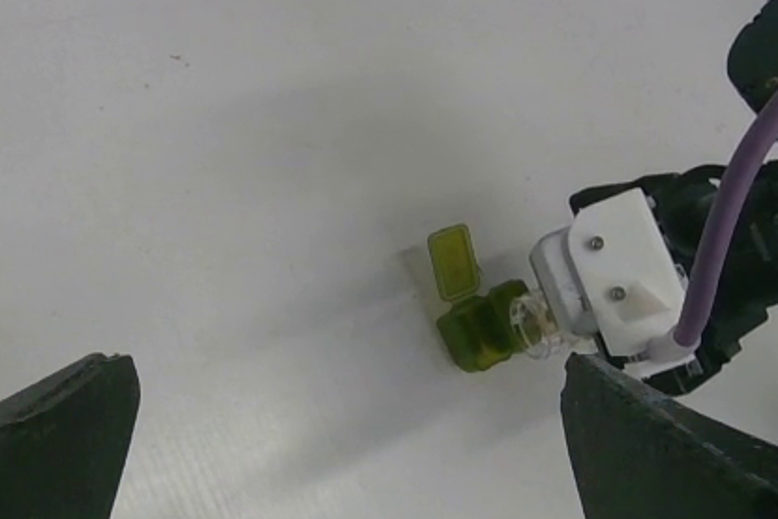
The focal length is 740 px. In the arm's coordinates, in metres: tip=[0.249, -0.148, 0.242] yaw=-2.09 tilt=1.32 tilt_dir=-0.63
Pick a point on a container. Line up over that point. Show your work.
Container: pixel (477, 328)
Going straight down, the gripper lands at: (151, 497)
Gap right in the image: about 0.167 m
Gap up in the image: about 0.101 m
Image right, in the arm's axes = (cos(yaw), sin(yaw)) = (cos(-2.09), sin(-2.09)) = (-0.496, -0.868)
Image up, in the arm's axes = (-sin(yaw), cos(yaw)) = (0.868, -0.496)
Move = gap right * image right + gap up * image up = 0.167 * (-0.496, -0.868) + 0.101 * (0.868, -0.496) = (0.005, -0.195) m
New position = tip + move = (0.249, -0.148) + (0.005, -0.195) = (0.254, -0.343) m
Length of the move = sqrt(0.005^2 + (-0.195)^2) = 0.195 m
Already lined up (within 0.02 m)? 0.195 >= 0.02, so no
